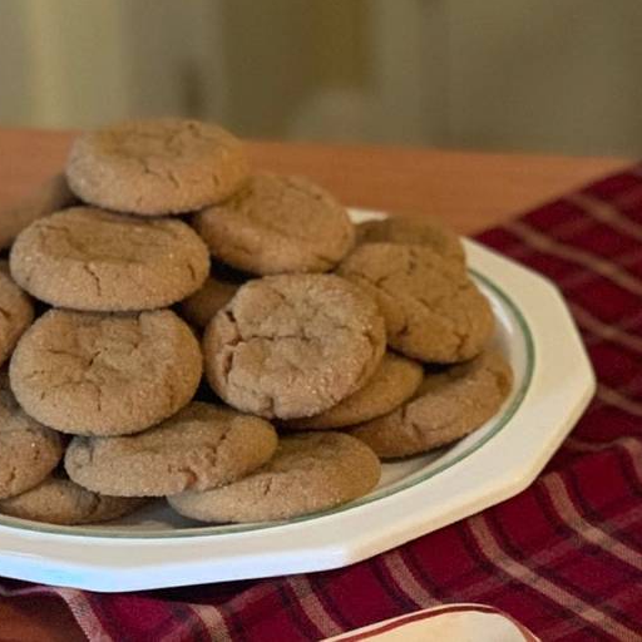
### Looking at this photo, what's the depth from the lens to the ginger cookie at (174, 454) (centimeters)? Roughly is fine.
71cm.

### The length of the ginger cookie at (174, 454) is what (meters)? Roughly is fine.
I'd guess 0.07m.

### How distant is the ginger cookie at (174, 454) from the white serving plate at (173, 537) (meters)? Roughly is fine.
About 0.03m.

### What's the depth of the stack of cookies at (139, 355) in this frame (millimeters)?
Looks like 728mm.

